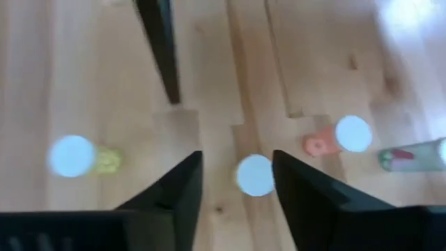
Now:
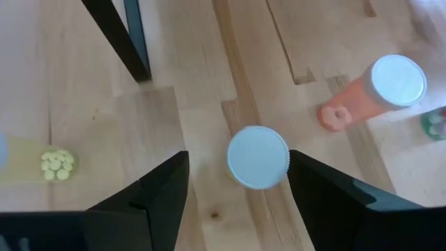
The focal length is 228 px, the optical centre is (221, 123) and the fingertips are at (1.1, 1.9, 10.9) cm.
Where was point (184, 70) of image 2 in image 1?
[206, 98]
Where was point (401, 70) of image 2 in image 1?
[357, 128]
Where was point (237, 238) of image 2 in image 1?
[234, 228]
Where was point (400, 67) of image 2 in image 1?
[357, 126]
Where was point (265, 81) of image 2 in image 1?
[267, 113]
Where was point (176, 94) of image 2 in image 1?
[199, 117]
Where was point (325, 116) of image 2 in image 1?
[308, 146]
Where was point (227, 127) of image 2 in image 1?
[235, 146]
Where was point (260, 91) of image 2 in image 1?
[261, 120]
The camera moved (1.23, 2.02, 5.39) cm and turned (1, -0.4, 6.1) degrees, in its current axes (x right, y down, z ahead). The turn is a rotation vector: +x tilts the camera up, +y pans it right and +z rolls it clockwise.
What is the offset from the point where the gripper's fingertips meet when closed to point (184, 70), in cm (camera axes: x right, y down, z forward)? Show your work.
In image 1: (206, 98)
Lens distortion: small
With the camera's turn undone = (206, 98) rotated by (-1, 0.4, -6.1) degrees = (205, 104)
Shift in y = 104 - 70 = 34 px
Pixels from centre = 104 - 123 = -19 px
Depth = (focal length * move down - pixels from centre * move ahead) / shift = (228 * 2.02 - (-19) * 5.39) / 34 = (460.56 - (-102.41)) / 34 = 562.97 / 34 = 16.6 cm
Right of the camera = (x - centre x) * depth / focal length = (184 - 221) * 16.6 / 228 = -2.7 cm
Down from the camera = (y - centre y) * depth / focal length = (70 - 123) * 16.6 / 228 = -3.9 cm
Offset = (right, down, depth) - fingertips = (-2.7, -3.9, 16.6) - (1.1, 1.9, 10.9) = (-3.8, -5.8, 5.7) cm
Between the fingers? no
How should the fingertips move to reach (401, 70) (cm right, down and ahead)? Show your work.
In image 1: (357, 128)
Lens distortion: small
With the camera's turn undone = (357, 128) rotated by (-1, 0.4, -6.1) degrees = (359, 117)
Shift in y = 117 - 70 = 47 px
Pixels from centre = 117 - 123 = -6 px
Depth = (focal length * move down - pixels from centre * move ahead) / shift = (228 * 2.02 - (-6) * 5.39) / 47 = (460.56 - (-32.34)) / 47 = 492.9 / 47 = 10.5 cm
Right of the camera = (x - centre x) * depth / focal length = (401 - 221) * 10.5 / 228 = 8.3 cm
Down from the camera = (y - centre y) * depth / focal length = (70 - 123) * 10.5 / 228 = -2.4 cm
Offset = (right, down, depth) - fingertips = (8.3, -2.4, 10.5) - (1.1, 1.9, 10.9) = (7.2, -4.3, -0.4) cm
Between the fingers? no
